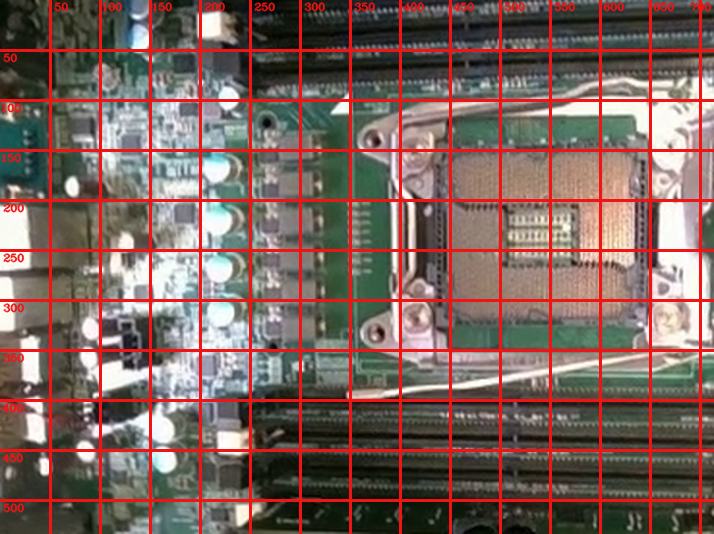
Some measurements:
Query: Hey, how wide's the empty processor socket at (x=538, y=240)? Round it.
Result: 6 centimeters.
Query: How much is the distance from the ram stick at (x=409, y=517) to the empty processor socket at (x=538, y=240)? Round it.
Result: 9 centimeters.
